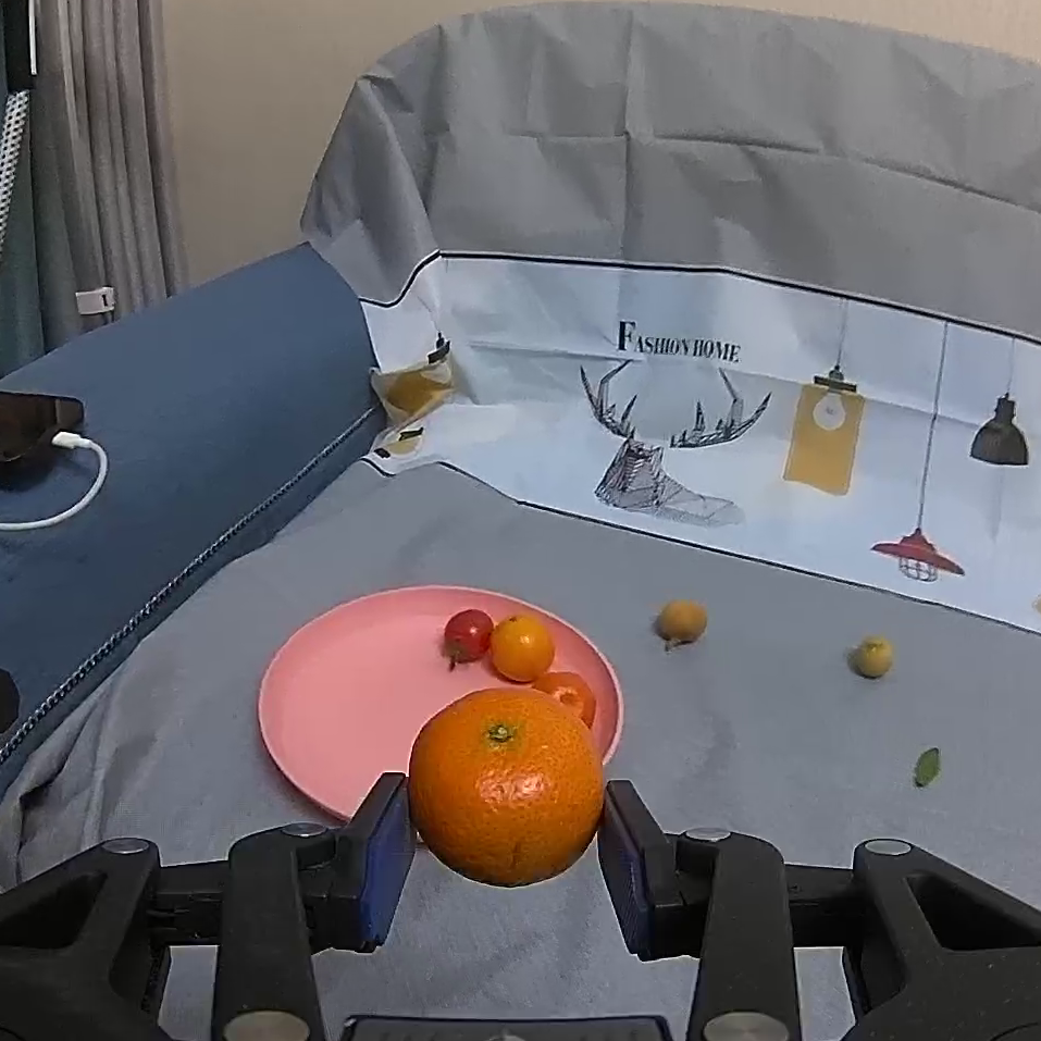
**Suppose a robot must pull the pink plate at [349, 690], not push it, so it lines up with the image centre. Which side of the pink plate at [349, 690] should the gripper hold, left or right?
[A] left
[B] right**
[B]

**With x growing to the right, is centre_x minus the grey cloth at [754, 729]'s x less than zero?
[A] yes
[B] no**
[A]

